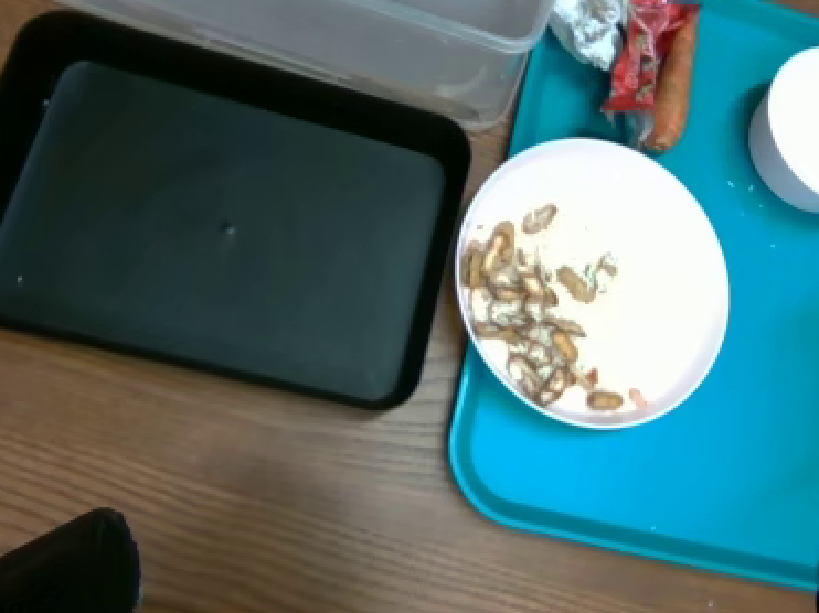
Turning the photo upside down by spinning it 180 degrees, on which side would the black tray near (201, 208) appear, left or right? Right.
If I pad the canvas so the white bowl near (628, 208) ends up centred, which side needs no padding, left or right? Left.
